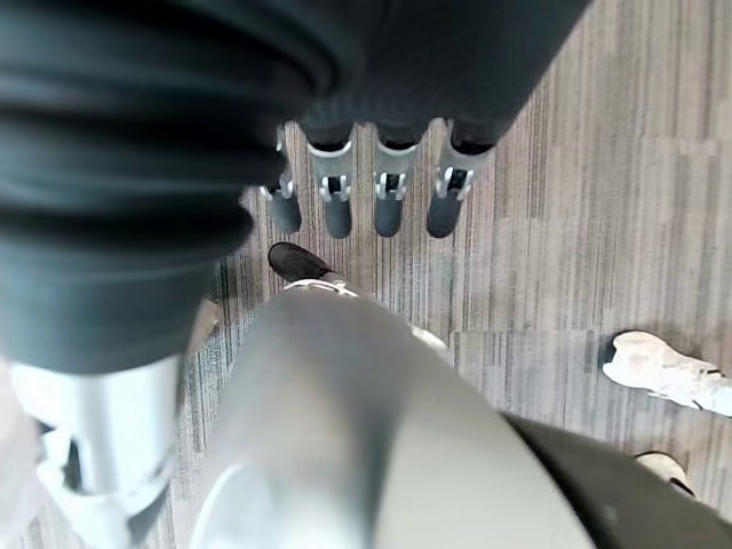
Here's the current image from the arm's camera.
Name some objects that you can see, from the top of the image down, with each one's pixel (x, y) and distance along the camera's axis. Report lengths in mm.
1. black shoe: [293, 263]; 583 mm
2. white sneaker: [641, 360]; 598 mm

